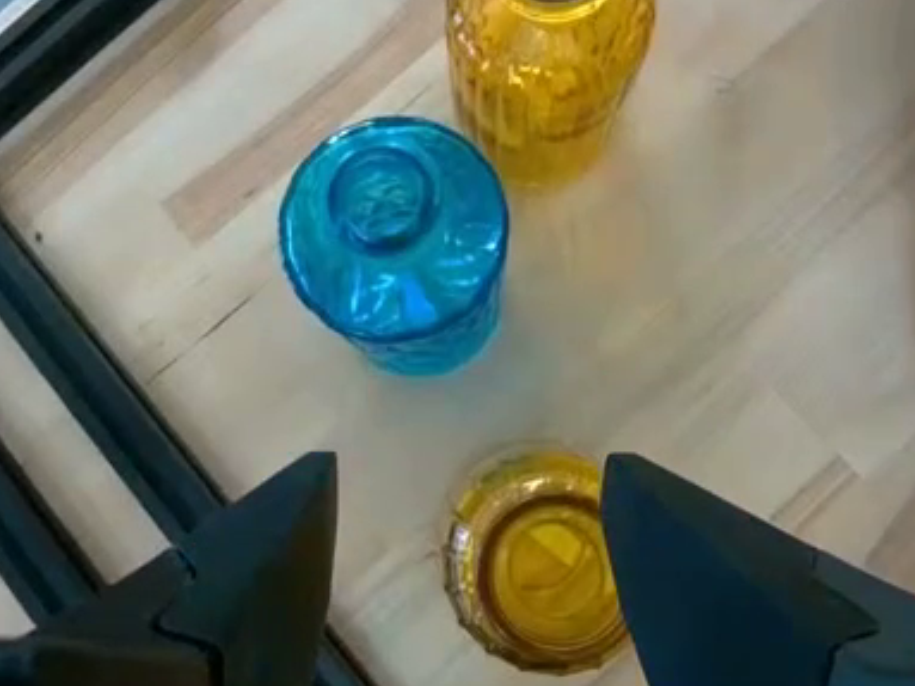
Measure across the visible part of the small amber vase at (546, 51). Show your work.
Actual size: about 5.6 cm
Edge pixels: (450, 51), (646, 51)
Apparent size = 646 - 450 = 196 px
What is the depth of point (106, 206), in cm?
30.5
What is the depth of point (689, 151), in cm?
28.5
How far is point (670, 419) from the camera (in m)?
0.273
